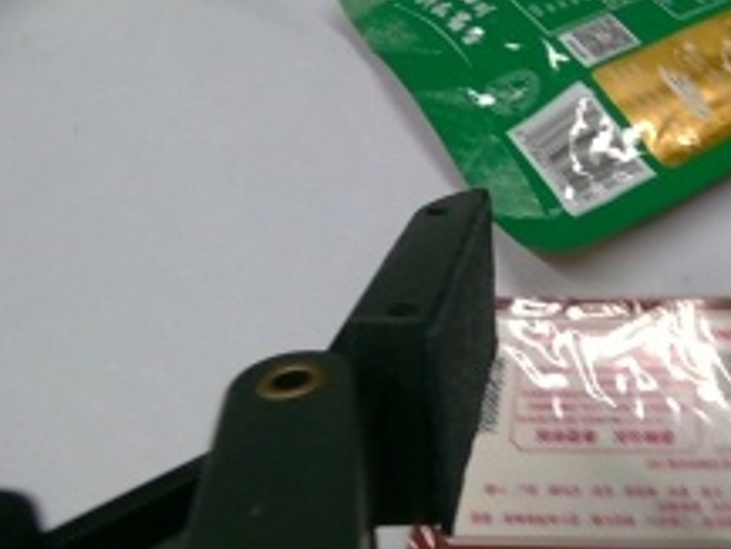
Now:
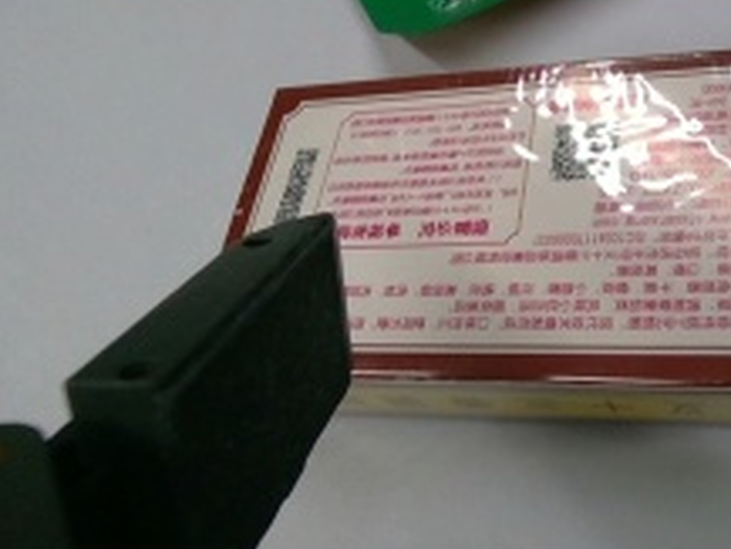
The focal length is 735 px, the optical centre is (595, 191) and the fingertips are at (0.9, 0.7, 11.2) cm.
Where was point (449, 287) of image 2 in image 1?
[649, 490]
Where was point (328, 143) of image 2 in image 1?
[513, 352]
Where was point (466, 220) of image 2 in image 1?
[653, 430]
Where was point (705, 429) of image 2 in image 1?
out of view
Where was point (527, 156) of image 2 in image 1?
[696, 377]
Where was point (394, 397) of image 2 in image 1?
out of view
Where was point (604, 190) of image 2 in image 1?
out of view
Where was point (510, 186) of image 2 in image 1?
[686, 402]
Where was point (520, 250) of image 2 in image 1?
[704, 458]
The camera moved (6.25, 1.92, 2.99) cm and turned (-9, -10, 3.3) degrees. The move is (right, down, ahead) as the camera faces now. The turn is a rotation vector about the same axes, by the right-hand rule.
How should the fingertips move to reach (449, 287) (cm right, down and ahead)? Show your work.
Match in image 1: (649, 490)
Lens distortion: small
With the camera's turn undone = (649, 490) rotated by (9, 10, -3.3) degrees = (789, 362)
Parallax in x = 789 - 449 = 340 px
Pixels from centre = 789 - 595 = 194 px
Depth = (focal length * move right - pixels from centre * move ahead) / parallax = (735 * 6.25 - 194 * 2.99) / 340 = (4593.75 - 580.06) / 340 = 4013.69 / 340 = 11.8 cm
Right of the camera = (x - centre x) * depth / focal length = (449 - 595) * 11.8 / 735 = -2.3 cm
Down from the camera = (y - centre y) * depth / focal length = (287 - 191) * 11.8 / 735 = 1.5 cm
From the fingertips = (right, down, depth) - fingertips = (-2.3, 1.5, 11.8) - (0.9, 0.7, 11.2) = (-3.2, 0.8, 0.6) cm
Between the fingers? maybe
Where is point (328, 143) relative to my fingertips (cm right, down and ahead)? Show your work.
Match in image 1: (513, 352)
Lens distortion: small
With the camera's turn undone = (513, 352) rotated by (9, 10, -3.3) degrees = (648, 234)
Parallax in x = 648 - 328 = 320 px
Pixels from centre = 648 - 595 = 53 px
Depth = (focal length * move right - pixels from centre * move ahead) / parallax = (735 * 6.25 - 53 * 2.99) / 320 = (4593.75 - 158.47) / 320 = 4435.28 / 320 = 13.9 cm
Right of the camera = (x - centre x) * depth / focal length = (328 - 595) * 13.9 / 735 = -5.0 cm
Down from the camera = (y - centre y) * depth / focal length = (143 - 191) * 13.9 / 735 = -0.9 cm
From the fingertips = (right, down, depth) - fingertips = (-5.0, -0.9, 13.9) - (0.9, 0.7, 11.2) = (-5.9, -1.6, 2.7) cm
Between the fingers? no
